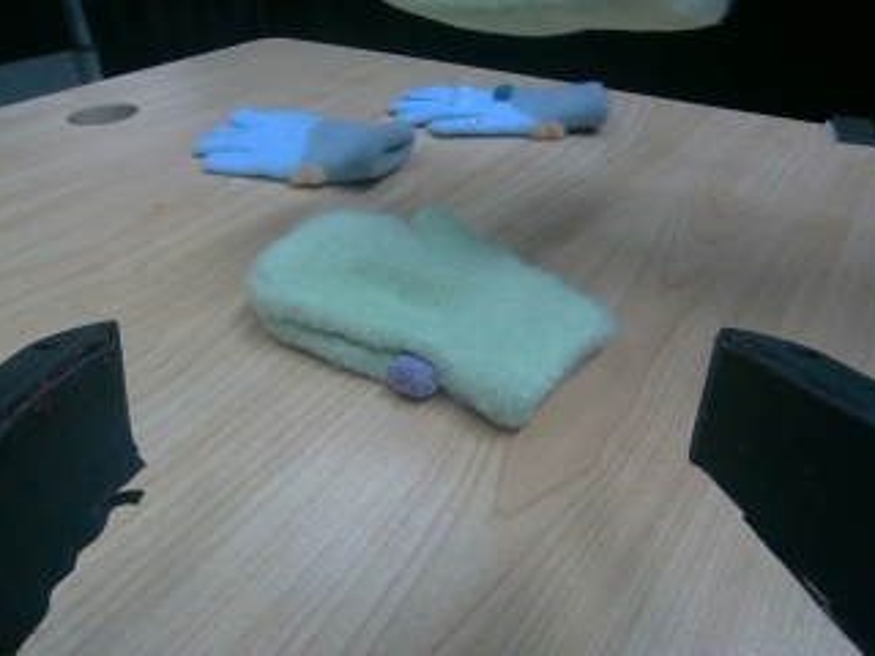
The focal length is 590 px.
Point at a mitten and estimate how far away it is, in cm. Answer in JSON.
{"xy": [386, 293], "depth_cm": 19.2}
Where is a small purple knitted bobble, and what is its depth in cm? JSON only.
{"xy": [414, 378], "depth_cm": 17.4}
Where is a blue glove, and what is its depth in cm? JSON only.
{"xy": [304, 148], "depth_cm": 32.1}
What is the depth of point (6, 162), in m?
0.356
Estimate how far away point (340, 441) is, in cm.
16.9
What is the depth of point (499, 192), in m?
0.296
